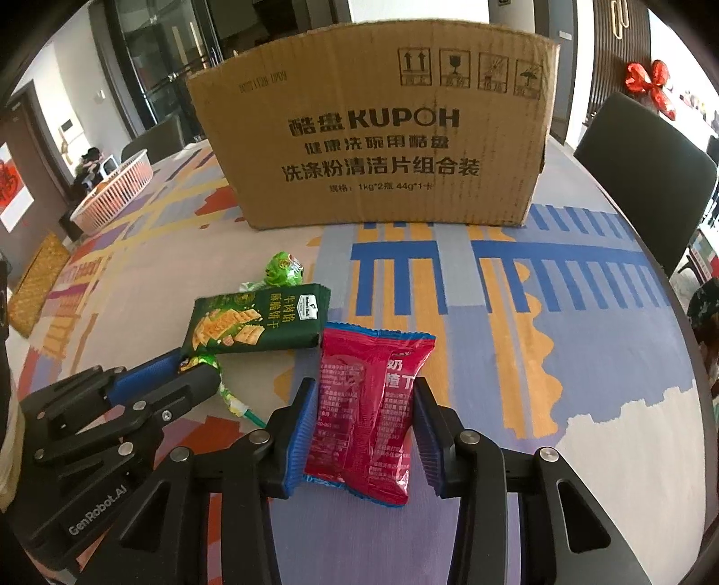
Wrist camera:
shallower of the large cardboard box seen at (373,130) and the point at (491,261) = The large cardboard box seen at (373,130).
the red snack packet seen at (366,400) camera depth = 10.5 centimeters.
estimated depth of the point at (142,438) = 6.9 centimeters.
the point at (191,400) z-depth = 10.5 centimeters.
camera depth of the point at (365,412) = 10.3 centimeters.
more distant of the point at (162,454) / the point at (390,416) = The point at (162,454).
